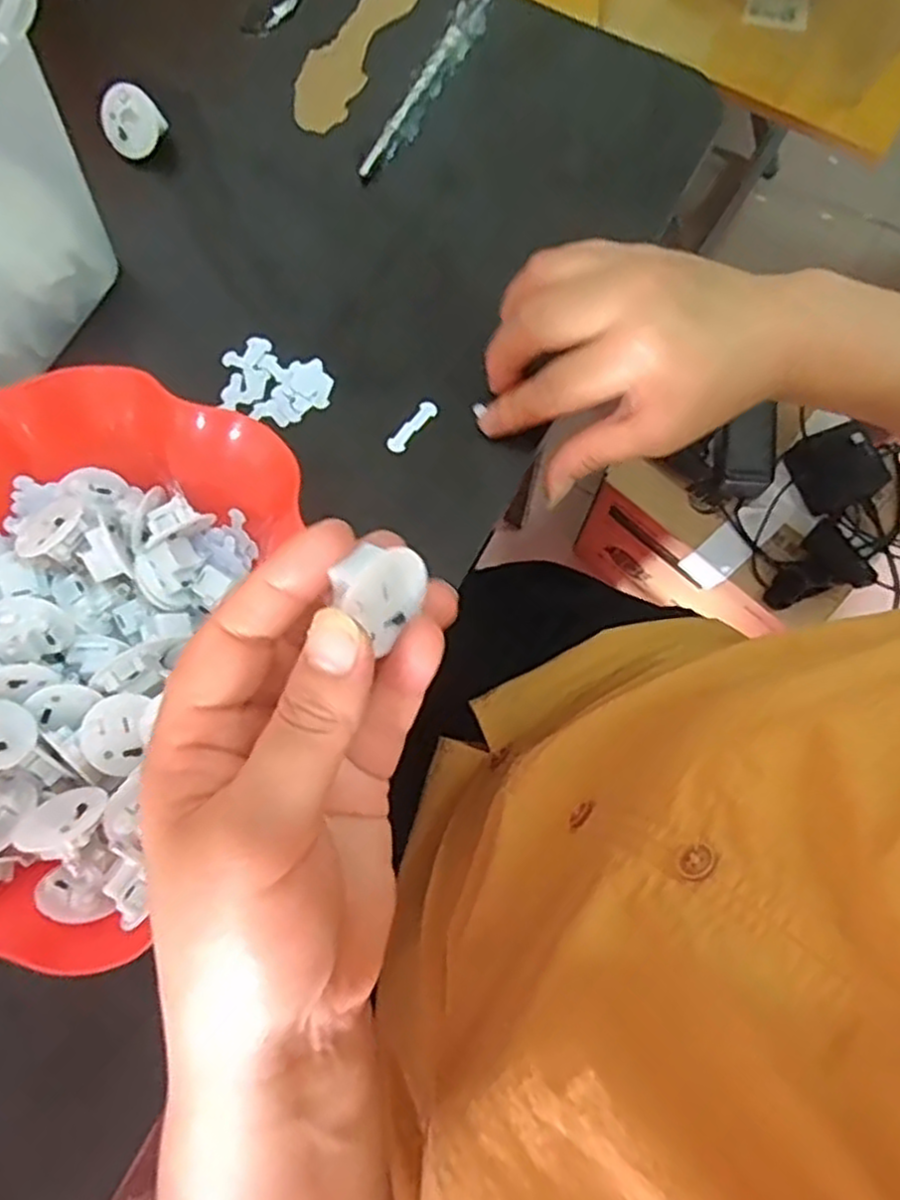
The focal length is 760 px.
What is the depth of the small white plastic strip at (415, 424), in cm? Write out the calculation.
Opposite edges: (434, 403), (390, 452)
True size ~ 3.3 cm
Size in pixels = sqrt((434 - 390)**2 + (452 - 403)**2) = 66 px
Depth = focal length * true size / size in pixels = 760 * 3.3 / 66 = 38.0 cm
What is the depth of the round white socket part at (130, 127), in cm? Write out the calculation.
Opposite edges: (103, 94), (157, 148)
True size ~ 4.1 cm
Size in pixels = sqrt((157 - 103)**2 + (148 - 94)**2) = 76 px
Depth = focal length * true size / size in pixels = 760 * 4.1 / 76 = 41.0 cm
